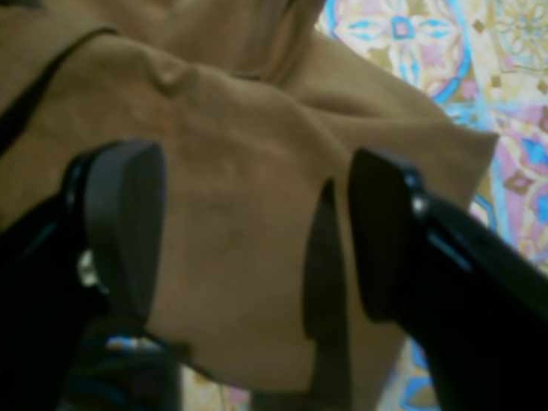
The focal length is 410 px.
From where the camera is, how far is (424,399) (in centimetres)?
19.7

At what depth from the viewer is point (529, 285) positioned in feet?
0.213

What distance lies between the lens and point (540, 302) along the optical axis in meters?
0.062

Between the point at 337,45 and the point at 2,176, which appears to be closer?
the point at 2,176

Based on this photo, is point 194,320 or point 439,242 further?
point 194,320

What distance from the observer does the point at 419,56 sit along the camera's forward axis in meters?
0.224

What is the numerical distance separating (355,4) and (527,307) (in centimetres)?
19.7

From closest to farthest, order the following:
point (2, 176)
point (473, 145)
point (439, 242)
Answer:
point (439, 242) < point (2, 176) < point (473, 145)

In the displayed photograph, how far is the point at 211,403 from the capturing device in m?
0.167

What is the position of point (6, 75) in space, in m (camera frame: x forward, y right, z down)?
(0.128, -0.088, -0.043)

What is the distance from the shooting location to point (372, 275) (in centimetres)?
9.8

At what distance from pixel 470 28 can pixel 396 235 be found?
0.670 feet

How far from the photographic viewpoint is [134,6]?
157 mm

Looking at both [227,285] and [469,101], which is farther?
[469,101]

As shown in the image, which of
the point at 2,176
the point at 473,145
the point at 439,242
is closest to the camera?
the point at 439,242

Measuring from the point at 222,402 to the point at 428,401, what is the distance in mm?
98

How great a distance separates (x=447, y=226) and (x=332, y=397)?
12.4 centimetres

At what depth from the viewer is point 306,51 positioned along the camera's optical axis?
0.176 metres

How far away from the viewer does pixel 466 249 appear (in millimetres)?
73

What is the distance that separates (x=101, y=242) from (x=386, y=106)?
0.140m

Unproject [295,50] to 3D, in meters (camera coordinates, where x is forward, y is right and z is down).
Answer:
(0.172, 0.009, -0.065)

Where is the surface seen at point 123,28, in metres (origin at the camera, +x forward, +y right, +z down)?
(0.154, -0.058, -0.068)
